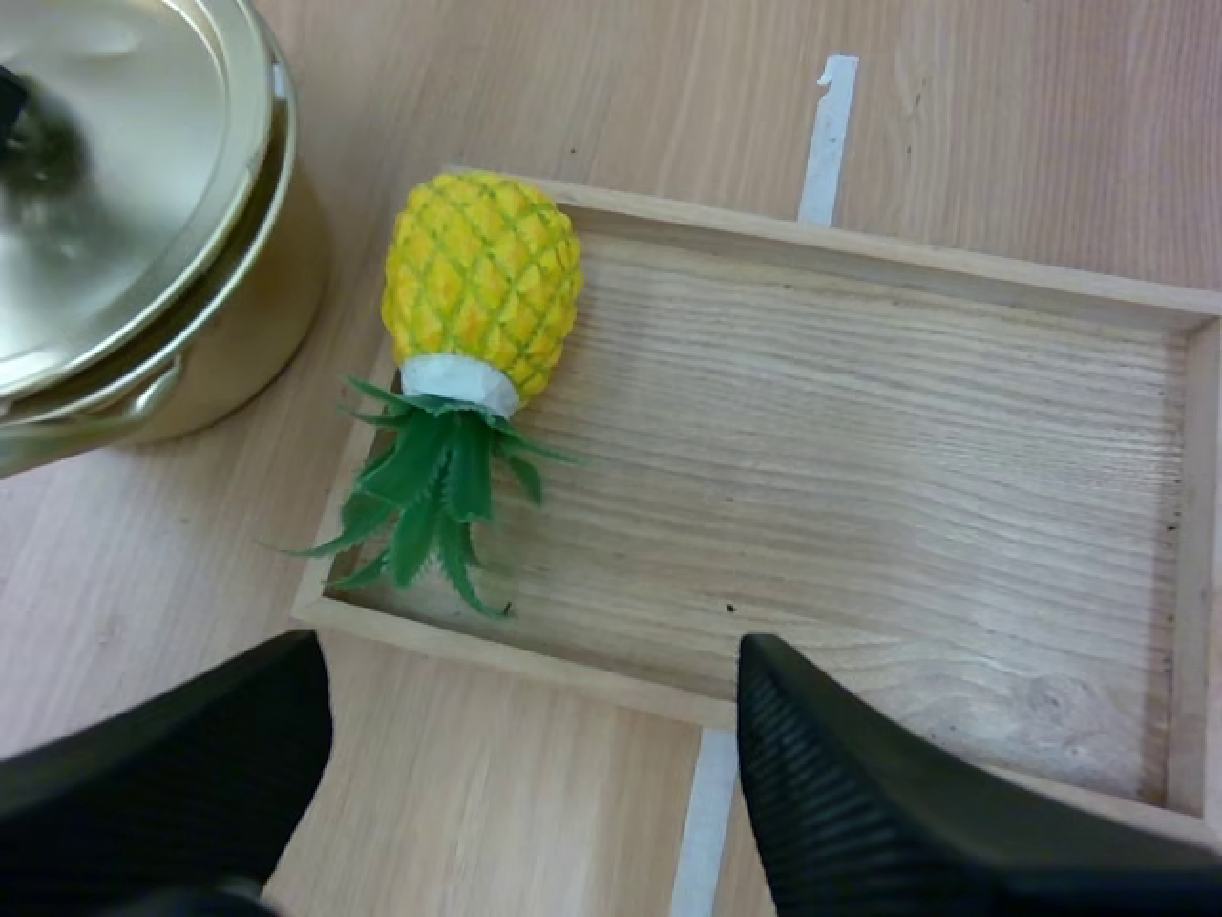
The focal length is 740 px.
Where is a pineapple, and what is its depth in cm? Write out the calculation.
Location: (485, 256)
Endpoints: (410, 583), (523, 185)
Size in pixels = √((523 - 410)² + (583 - 185)²) = 414 px
True size ≈ 11.6 cm
Depth = focal length · true size / size in pixels = 740 · 11.6 / 414 = 20.7 cm
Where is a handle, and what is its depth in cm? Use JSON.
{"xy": [35, 444], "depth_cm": 18.2}
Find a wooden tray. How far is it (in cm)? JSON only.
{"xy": [923, 463], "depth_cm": 23.2}
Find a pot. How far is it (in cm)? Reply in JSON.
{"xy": [146, 371], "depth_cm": 19.3}
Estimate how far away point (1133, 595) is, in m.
0.217
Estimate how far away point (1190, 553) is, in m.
0.213
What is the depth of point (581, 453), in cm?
24.1
